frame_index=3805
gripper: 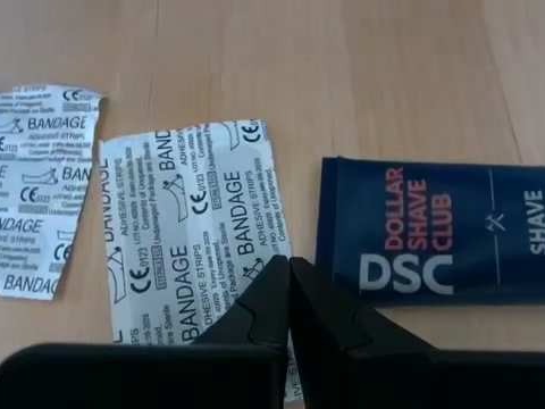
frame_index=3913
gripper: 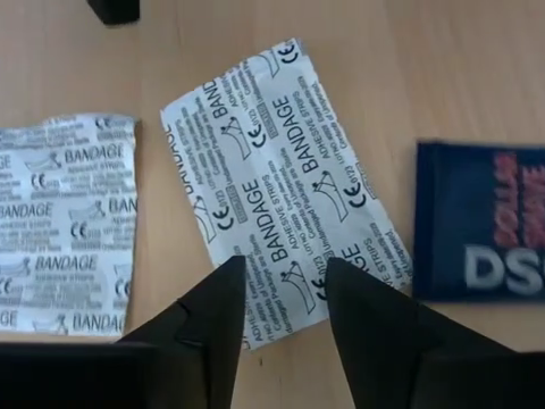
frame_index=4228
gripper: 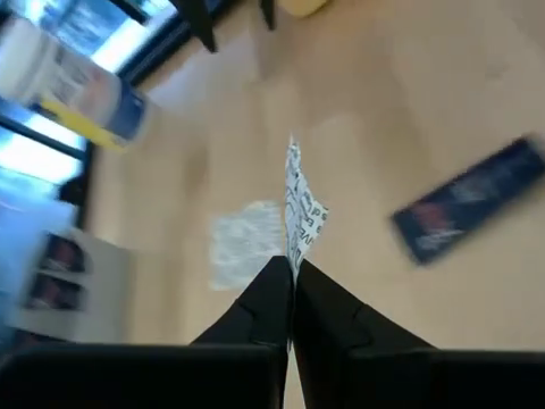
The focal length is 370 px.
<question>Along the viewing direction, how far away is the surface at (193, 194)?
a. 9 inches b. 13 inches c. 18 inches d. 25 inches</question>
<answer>c. 18 inches</answer>
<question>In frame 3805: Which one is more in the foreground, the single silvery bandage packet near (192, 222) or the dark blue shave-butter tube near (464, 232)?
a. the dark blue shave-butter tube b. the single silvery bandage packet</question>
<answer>a. the dark blue shave-butter tube</answer>
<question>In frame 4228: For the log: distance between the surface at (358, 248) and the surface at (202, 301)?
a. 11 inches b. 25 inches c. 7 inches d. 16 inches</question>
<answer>c. 7 inches</answer>
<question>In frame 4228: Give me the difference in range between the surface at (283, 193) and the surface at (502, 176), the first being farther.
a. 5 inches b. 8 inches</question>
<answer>a. 5 inches</answer>
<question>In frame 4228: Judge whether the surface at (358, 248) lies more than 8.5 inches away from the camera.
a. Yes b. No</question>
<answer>a. Yes</answer>
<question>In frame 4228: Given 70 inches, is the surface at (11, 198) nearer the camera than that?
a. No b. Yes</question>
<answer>a. No</answer>
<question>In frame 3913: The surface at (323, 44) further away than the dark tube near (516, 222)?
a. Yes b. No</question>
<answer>a. Yes</answer>
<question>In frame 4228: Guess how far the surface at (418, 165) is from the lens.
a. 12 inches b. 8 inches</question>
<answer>a. 12 inches</answer>
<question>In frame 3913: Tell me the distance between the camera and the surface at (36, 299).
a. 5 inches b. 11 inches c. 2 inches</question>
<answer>a. 5 inches</answer>
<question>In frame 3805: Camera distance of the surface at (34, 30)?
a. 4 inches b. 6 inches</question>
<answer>b. 6 inches</answer>
